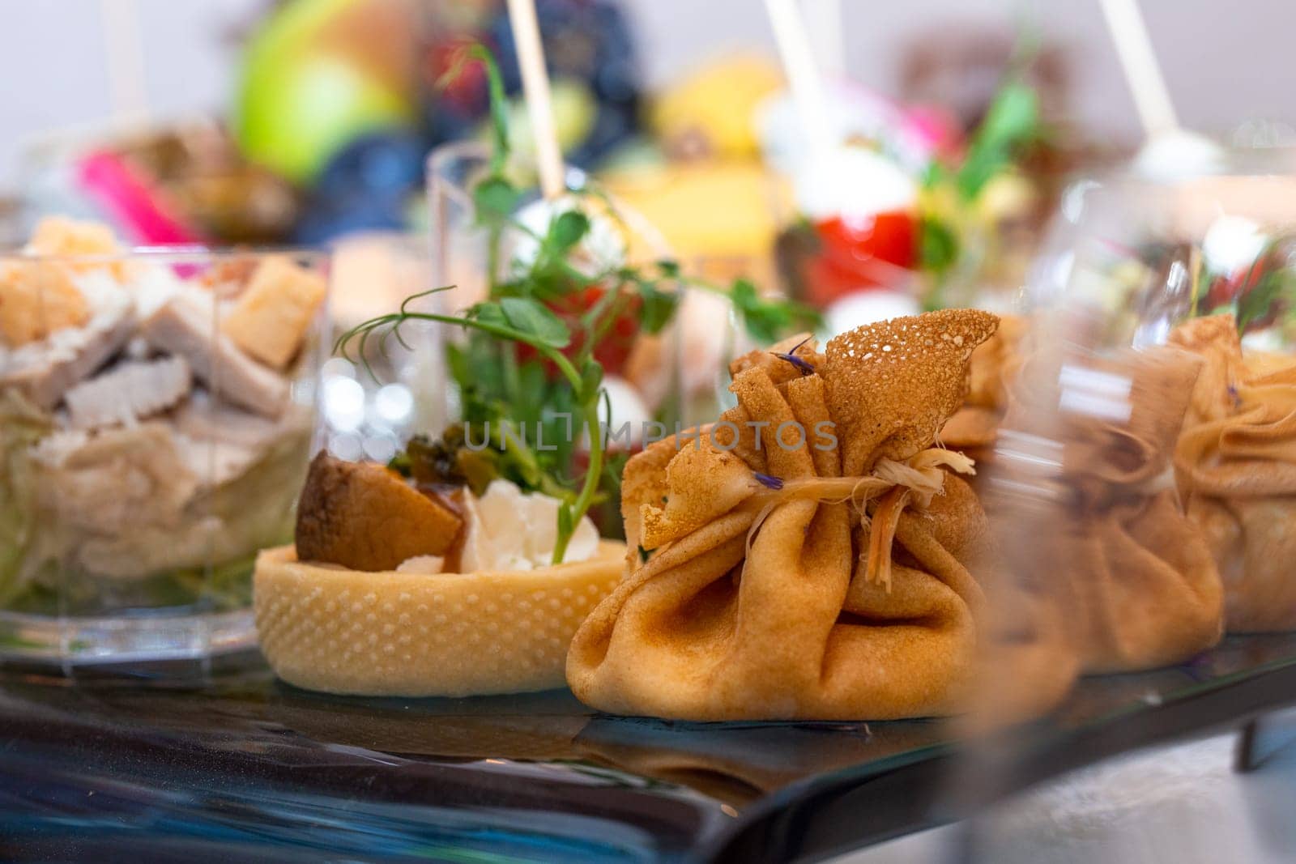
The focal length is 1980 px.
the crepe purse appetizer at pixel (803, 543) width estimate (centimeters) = 7.0
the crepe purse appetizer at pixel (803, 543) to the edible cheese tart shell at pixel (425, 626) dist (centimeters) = 6.0
